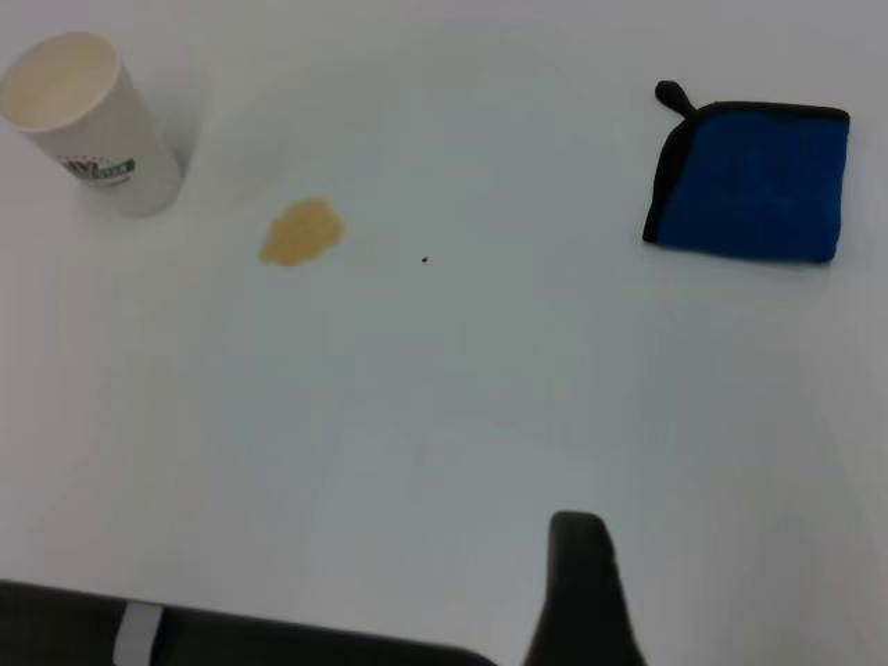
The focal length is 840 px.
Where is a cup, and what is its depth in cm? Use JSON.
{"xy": [70, 96], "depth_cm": 56.0}
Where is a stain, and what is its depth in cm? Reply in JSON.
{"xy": [310, 225], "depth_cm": 60.2}
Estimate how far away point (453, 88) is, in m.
0.636
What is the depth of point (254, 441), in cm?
53.2
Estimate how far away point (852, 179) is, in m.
0.542
